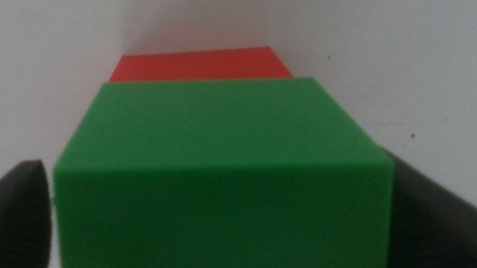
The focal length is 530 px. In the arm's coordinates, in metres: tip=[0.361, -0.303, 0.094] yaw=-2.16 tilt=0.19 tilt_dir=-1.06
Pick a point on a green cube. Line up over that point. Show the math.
Green cube: pixel (221, 174)
Where the gripper would land: (206, 197)
Gap right in the image ≈ -0.001 m
Gap up in the image ≈ 0.017 m
Image right, in the arm's axes = (cos(yaw), sin(yaw)) = (cos(-2.16), sin(-2.16)) = (-0.556, -0.831)
Image up, in the arm's axes = (-sin(yaw), cos(yaw)) = (0.831, -0.556)
Move = gap right × image right + gap up × image up = -0.001 × (-0.556, -0.831) + 0.017 × (0.831, -0.556) = (0.015, -0.009) m
Goal = tip + move = (0.361, -0.303) + (0.015, -0.009) = (0.376, -0.312) m
Length of the move = √(0.015² + (-0.009)²) = 0.017 m
Lined up to begin with (within 0.02 m)? 0.017 < 0.02, so yes
